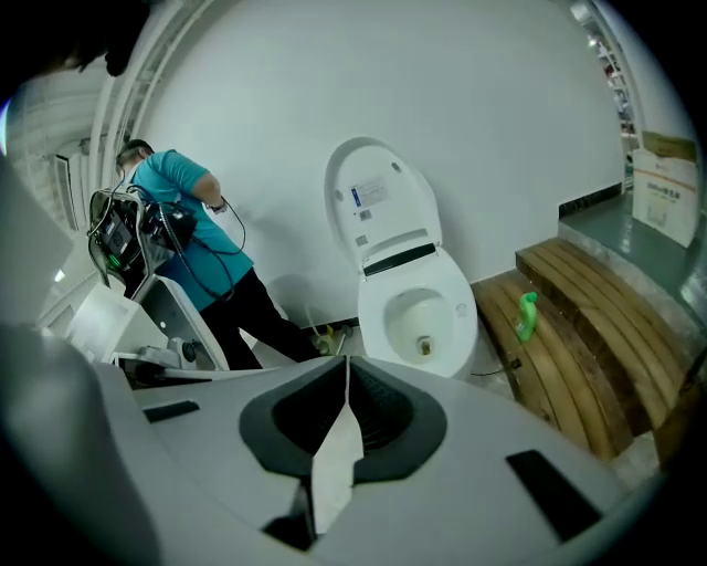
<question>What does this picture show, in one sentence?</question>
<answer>A wide-angle view from above a gripper shows a white toilet against a plain wall, with a person on the left and wooden steps on the right.</answer>
<question>Answer this for the image: point x=347, y=130 closer to the camera than the seat located at x=463, y=305?</question>
<answer>no</answer>
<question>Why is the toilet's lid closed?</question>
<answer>It isn't closed; the toilet's lid is raised.</answer>
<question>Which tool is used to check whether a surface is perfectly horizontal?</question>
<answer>A spirit level</answer>
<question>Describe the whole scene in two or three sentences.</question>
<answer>A white toilet with its lid up stands against a pale wall, seen through a fisheye lens above a pale gripper. To the left, a person in a teal shirt and dark trousers leans away beside equipment with black cables. To the right, curved wooden steps hold a green object and lead up to a platform with a white box.</answer>
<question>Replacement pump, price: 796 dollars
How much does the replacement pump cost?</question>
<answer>796 dollars</answer>
